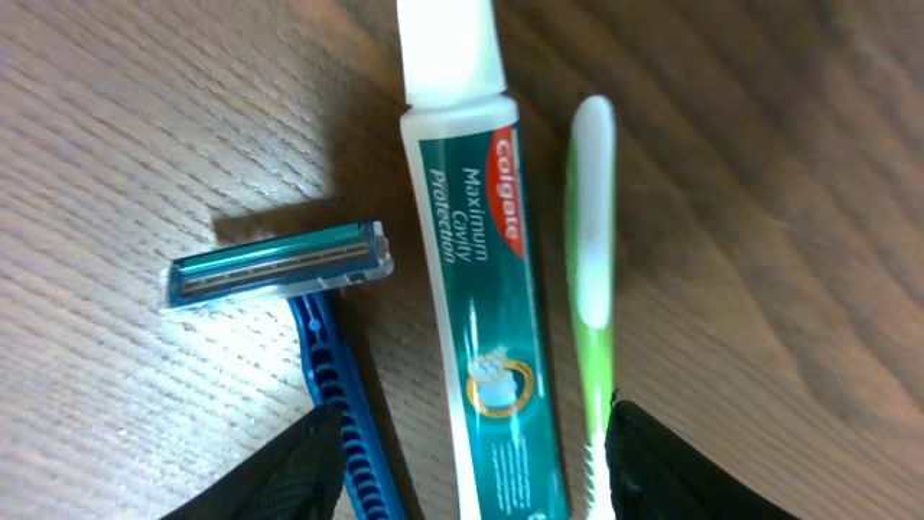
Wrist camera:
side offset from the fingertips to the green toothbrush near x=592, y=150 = right 1.1 in
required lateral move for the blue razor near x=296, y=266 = left
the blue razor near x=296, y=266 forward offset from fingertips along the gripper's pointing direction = 0.4 in
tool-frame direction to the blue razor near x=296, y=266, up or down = up
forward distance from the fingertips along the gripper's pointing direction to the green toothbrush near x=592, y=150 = 1.2 in
